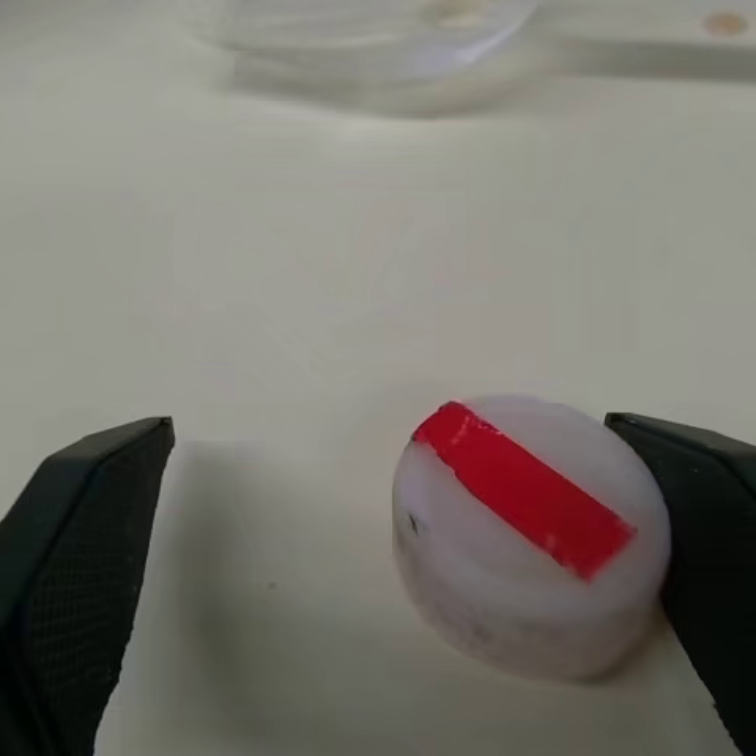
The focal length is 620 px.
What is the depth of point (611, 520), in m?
0.08
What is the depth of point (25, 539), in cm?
6.3
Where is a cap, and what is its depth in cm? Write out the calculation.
Location: (528, 534)
Edge pixels: (393, 501), (665, 569)
Size in pixels = sqrt((665 - 393)^2 + (569 - 501)^2) = 280 px
Physical size: about 3.6 cm
Depth = focal length * physical size / size in pixels = 620 * 3.6 / 280 = 8.0 cm
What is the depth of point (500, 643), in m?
0.08
